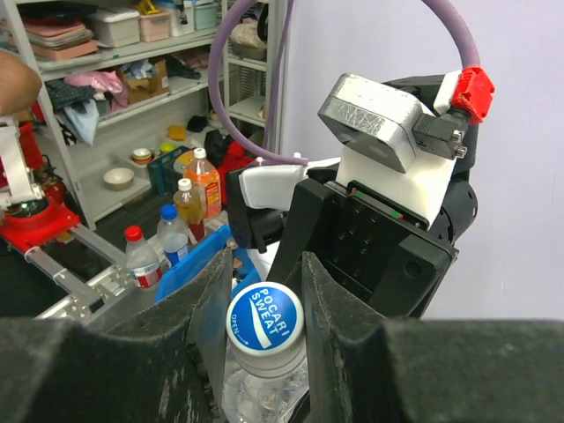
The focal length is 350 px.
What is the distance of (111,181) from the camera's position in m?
2.233

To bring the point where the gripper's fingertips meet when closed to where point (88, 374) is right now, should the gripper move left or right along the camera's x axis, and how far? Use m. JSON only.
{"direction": "left", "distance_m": 0.020}

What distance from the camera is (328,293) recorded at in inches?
3.73

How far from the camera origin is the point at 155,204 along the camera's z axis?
2309 millimetres

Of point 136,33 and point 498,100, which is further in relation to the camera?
point 136,33

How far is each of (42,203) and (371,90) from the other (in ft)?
3.261

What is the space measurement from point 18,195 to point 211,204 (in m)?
0.474

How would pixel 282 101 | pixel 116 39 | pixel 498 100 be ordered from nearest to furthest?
1. pixel 498 100
2. pixel 282 101
3. pixel 116 39

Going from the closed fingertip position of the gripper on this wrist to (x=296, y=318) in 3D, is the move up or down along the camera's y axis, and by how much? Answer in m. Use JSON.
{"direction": "down", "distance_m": 0.018}

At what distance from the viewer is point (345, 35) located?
555 mm

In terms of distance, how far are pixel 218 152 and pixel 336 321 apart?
7.823 feet

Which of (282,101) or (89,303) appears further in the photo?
(89,303)

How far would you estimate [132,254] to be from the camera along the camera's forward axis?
0.748 m

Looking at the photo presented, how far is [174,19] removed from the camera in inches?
81.89

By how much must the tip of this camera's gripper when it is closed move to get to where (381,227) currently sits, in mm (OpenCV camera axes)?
(55, -12, 27)

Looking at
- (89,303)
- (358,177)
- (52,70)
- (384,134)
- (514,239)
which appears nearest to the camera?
(384,134)

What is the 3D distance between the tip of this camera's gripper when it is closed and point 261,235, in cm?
35.6

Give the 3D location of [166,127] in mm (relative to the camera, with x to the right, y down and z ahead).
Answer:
(-946, -691, 2745)

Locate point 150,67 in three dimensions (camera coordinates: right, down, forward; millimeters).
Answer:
(-799, -871, 2035)

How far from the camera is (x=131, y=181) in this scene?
230.5 cm

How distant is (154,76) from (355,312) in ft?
7.641

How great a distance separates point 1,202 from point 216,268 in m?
1.010

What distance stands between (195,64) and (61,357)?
9.300 ft

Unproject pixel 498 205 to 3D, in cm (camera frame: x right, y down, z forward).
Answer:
(34.7, -1.3, 55.6)

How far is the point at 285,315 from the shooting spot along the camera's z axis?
0.126 metres

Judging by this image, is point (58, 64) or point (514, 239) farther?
point (58, 64)

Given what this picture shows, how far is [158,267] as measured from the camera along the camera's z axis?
780 mm
